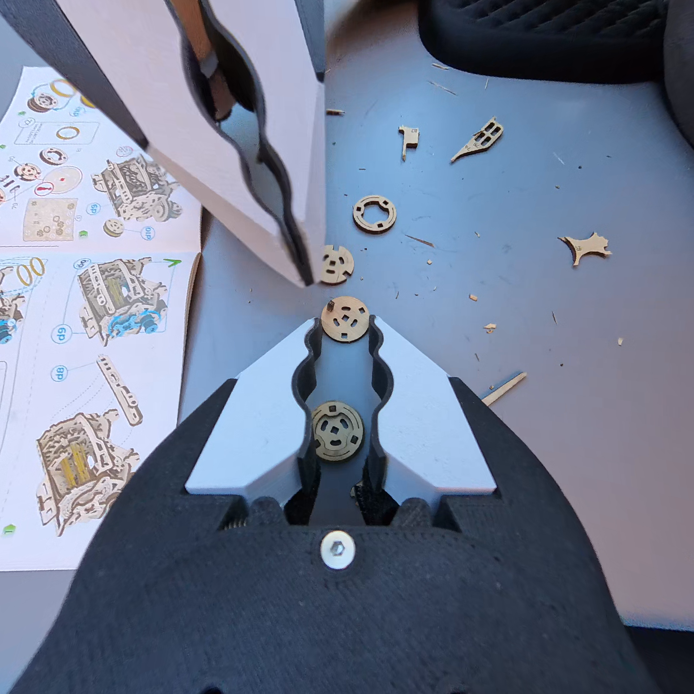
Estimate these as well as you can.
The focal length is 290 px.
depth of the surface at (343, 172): 18cm
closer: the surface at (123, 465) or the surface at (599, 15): The surface at (123, 465)
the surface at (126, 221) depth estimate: 17cm
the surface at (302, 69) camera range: 9cm
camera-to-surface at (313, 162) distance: 10cm
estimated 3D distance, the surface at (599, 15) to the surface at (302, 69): 26cm
